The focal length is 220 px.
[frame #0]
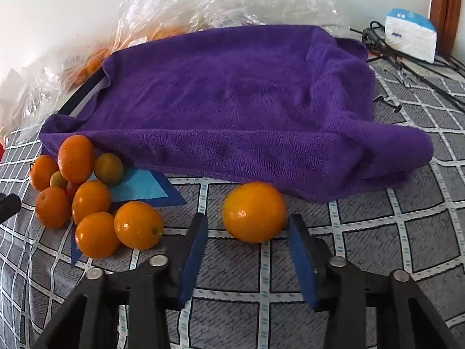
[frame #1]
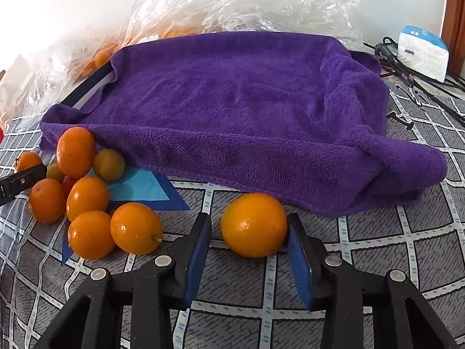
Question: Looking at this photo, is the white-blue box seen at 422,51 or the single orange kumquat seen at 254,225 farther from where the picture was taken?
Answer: white-blue box

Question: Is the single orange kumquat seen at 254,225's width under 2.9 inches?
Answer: Yes.

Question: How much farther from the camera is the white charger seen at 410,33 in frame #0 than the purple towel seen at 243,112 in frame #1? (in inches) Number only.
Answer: 1.4

